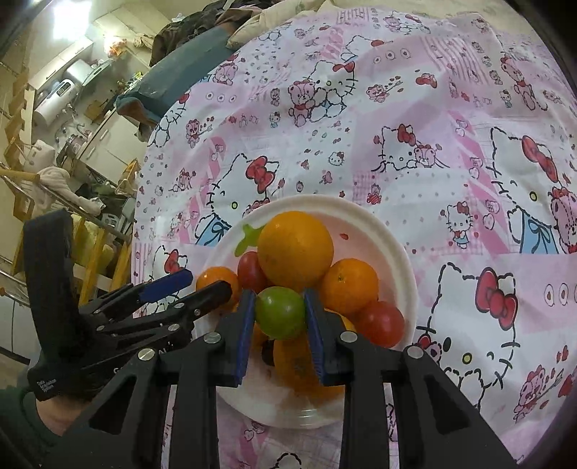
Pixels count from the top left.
**Farther one, the surface at (384, 188) or the surface at (190, 258)?**
The surface at (190, 258) sits farther back.

**What's the length of the vector from the surface at (190, 258) to the surface at (295, 203)? A rough figure will do.**
Around 142 millimeters.

**How far back from the lens is the surface at (438, 172)? A rough figure will do.**
About 156 millimeters from the camera.

**When you look at this picture and think about how far things are from the camera, which would you say is nearer, the surface at (297, 127) or the surface at (295, 203)?**
The surface at (295, 203).

**depth of the surface at (331, 223)
A rough figure will do.**
Estimated at 188 millimeters.

**Check whether the distance from the camera to the surface at (372, 192) is below 400 millimeters.**
Yep.

